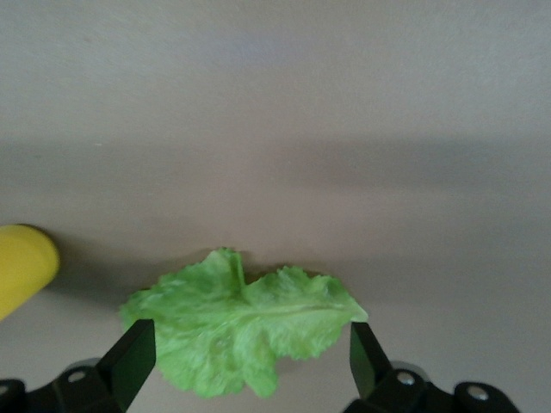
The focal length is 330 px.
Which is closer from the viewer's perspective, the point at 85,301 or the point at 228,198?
the point at 228,198

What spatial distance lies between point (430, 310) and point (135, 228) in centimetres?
21.8

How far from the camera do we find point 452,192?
21.7 cm

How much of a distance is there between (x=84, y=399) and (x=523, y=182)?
0.257 metres

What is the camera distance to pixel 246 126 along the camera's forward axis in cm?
20.4

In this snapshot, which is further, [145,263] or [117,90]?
[145,263]

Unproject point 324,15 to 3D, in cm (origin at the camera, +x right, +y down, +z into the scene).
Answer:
(2.6, -10.8, 18.6)

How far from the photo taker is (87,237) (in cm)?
22.7

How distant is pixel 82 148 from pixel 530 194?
0.956 feet

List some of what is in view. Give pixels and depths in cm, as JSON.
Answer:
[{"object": "yellow squeeze bottle", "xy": [21, 262], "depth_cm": 19.3}, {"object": "green lettuce leaf", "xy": [245, 331], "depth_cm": 23.1}]

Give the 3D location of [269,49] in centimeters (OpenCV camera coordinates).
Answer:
(-0.5, -9.1, 19.1)

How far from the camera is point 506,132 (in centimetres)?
20.5

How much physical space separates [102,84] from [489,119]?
9.27 inches

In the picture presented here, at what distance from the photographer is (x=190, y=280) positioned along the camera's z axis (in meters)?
0.218

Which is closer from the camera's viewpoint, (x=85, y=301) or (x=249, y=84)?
(x=249, y=84)

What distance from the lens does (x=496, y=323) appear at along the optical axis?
24.8 centimetres

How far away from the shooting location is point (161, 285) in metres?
0.222

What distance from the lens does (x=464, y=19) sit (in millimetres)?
186
